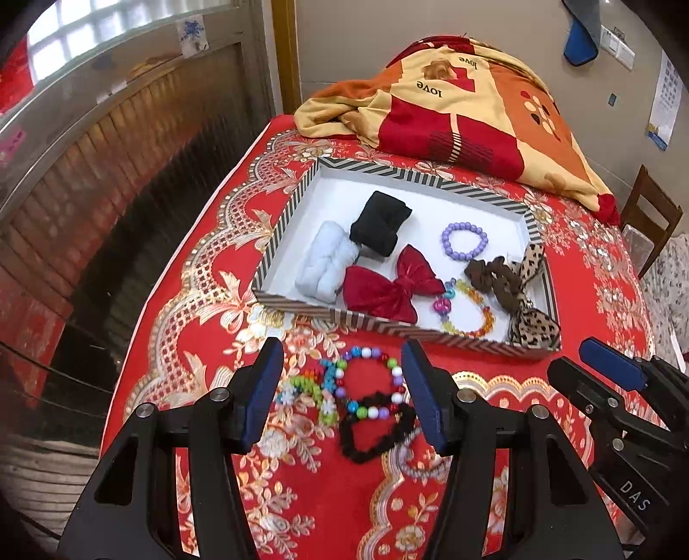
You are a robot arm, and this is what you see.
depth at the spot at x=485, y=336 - 9.8 inches
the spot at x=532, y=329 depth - 8.8 inches
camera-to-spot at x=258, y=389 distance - 3.3 inches
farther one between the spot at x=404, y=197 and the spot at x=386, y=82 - the spot at x=386, y=82
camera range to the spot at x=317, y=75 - 25.0 inches
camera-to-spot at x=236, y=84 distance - 17.9 inches
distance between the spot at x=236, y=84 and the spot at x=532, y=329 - 28.1 inches
